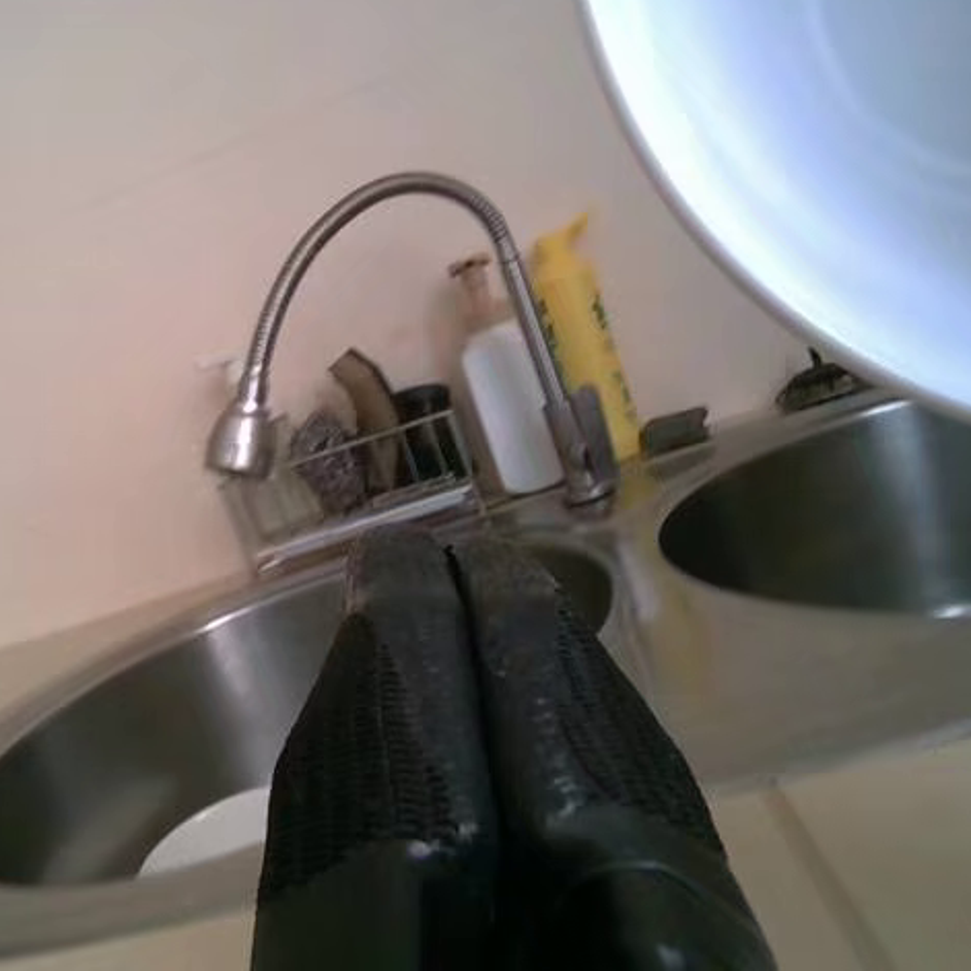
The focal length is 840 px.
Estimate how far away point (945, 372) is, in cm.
13.1
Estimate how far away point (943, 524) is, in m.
0.555
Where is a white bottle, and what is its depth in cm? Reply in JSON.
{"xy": [506, 394], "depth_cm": 64.1}
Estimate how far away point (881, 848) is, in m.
0.179
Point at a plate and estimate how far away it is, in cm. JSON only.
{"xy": [846, 135], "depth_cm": 14.4}
